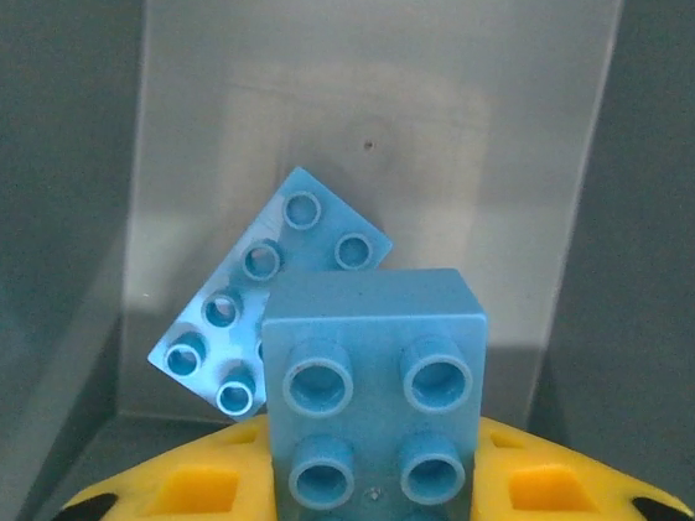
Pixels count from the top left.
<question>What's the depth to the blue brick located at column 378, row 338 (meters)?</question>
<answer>From the lens, the blue brick located at column 378, row 338 is about 0.067 meters away.</answer>
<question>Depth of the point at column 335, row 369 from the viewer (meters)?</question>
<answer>From where the picture was taken, the point at column 335, row 369 is about 0.064 meters away.</answer>
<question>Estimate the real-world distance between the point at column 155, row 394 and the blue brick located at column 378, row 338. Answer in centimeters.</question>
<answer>The actual distance between the point at column 155, row 394 and the blue brick located at column 378, row 338 is close to 10.6 centimeters.</answer>
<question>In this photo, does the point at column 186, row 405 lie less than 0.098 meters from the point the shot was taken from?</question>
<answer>No</answer>
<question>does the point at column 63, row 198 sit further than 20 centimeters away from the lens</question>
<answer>No</answer>
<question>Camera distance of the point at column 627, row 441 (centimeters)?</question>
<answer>The distance between the lens and the point at column 627, row 441 is 10.8 centimeters.</answer>
